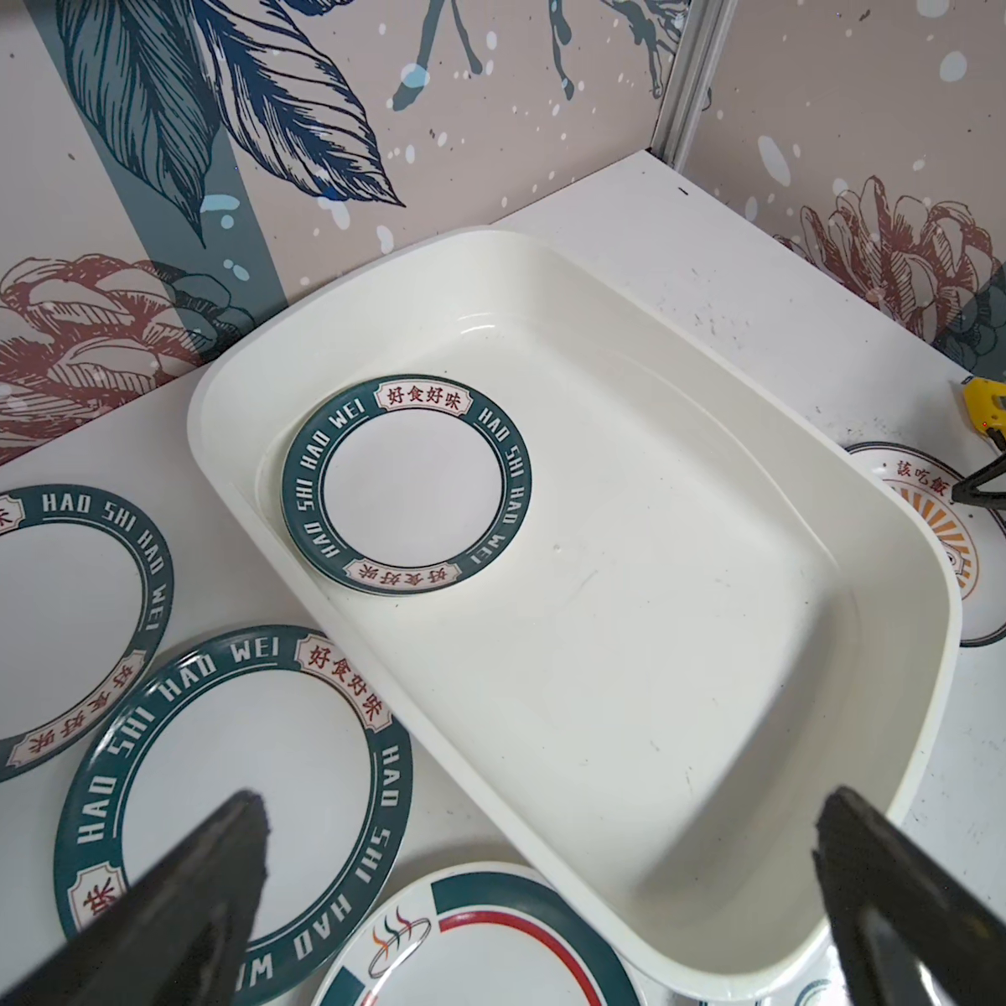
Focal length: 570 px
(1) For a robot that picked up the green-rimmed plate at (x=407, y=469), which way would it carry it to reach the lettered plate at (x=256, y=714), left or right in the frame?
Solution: left
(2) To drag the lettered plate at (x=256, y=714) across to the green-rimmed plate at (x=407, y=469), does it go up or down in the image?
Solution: up
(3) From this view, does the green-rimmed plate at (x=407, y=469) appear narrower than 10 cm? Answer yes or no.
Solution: No.
